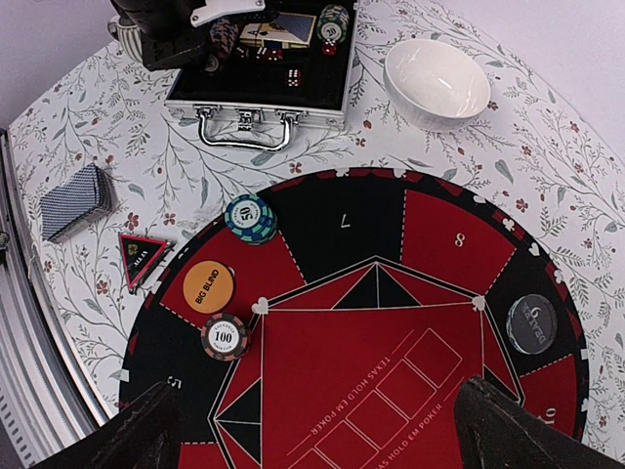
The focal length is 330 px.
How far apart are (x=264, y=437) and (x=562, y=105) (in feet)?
1.85

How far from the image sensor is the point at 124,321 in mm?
283

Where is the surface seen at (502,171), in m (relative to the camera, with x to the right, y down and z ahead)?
(0.215, -0.070, 0.334)

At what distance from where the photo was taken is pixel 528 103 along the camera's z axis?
1.220 ft

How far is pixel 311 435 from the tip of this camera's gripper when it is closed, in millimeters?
197

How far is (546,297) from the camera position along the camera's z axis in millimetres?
283

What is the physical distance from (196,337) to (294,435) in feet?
0.40

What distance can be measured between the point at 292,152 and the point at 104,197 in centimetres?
21.3

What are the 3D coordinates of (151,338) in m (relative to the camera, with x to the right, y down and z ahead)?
(-0.152, 0.099, 0.276)

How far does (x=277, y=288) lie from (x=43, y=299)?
0.28 meters

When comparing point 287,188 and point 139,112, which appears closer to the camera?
point 287,188

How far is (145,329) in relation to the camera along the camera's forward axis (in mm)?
279

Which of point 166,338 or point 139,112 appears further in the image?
point 139,112

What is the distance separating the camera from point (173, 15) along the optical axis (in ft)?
0.77

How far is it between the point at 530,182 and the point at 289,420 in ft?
1.18

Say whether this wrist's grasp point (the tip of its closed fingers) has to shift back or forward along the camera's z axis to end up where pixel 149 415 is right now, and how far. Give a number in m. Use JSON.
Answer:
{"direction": "back", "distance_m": 0.020}

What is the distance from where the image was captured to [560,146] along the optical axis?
34.9cm

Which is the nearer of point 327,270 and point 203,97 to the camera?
point 327,270

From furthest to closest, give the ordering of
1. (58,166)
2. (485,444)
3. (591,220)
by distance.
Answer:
(58,166)
(591,220)
(485,444)

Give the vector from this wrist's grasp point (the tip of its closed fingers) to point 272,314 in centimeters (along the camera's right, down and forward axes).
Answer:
(-3.7, 1.9, 19.1)

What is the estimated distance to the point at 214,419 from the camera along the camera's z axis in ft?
0.83

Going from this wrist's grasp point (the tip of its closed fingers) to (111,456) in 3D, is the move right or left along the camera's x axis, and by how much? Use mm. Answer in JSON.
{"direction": "left", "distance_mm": 47}

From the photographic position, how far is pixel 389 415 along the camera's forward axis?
0.831 ft

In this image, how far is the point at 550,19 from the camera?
0.32 metres

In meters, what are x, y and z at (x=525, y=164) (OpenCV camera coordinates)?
(0.254, -0.081, 0.338)

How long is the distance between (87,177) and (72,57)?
323 mm

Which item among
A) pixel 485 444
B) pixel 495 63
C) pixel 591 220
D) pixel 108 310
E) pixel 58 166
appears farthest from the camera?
pixel 495 63
